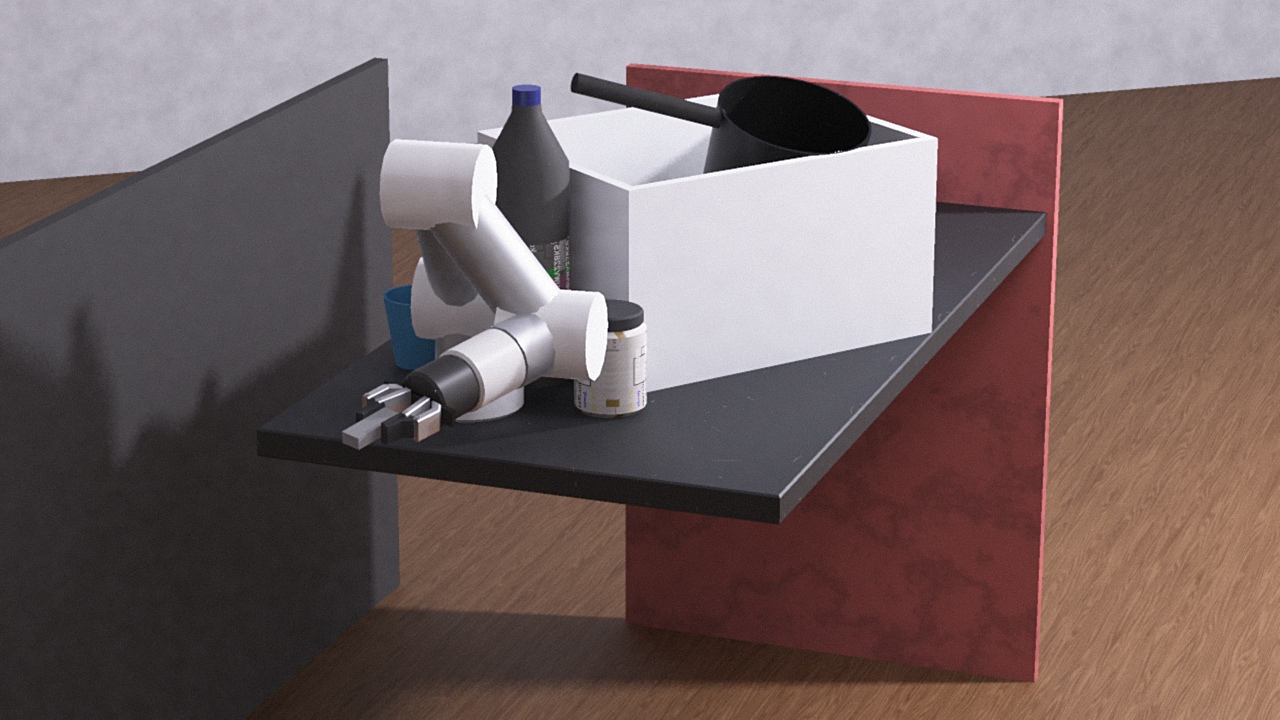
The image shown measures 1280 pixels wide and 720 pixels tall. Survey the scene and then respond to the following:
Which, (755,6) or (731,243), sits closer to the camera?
(731,243)

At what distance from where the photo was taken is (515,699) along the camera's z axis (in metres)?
4.151

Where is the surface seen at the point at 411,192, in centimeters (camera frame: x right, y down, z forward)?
(-22.1, -16.2, 309.1)

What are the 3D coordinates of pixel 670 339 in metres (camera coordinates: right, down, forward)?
(0.032, -0.021, 3.334)

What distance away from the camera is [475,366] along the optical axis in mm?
3034

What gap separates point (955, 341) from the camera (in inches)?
161.65

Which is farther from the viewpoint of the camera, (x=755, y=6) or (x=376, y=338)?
(x=755, y=6)

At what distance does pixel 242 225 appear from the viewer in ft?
12.924

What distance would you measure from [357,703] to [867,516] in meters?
0.711

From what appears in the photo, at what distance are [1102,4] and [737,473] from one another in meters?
4.483

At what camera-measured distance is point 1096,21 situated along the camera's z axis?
24.224 ft

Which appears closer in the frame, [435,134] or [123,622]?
[123,622]

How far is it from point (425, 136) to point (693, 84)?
2.843m

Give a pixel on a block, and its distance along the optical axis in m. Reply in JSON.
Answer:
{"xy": [366, 429], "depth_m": 2.961}

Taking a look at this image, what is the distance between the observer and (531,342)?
308.4 centimetres

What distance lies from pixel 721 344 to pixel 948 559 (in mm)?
927

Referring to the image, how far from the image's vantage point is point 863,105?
4056 millimetres

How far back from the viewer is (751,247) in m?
3.362
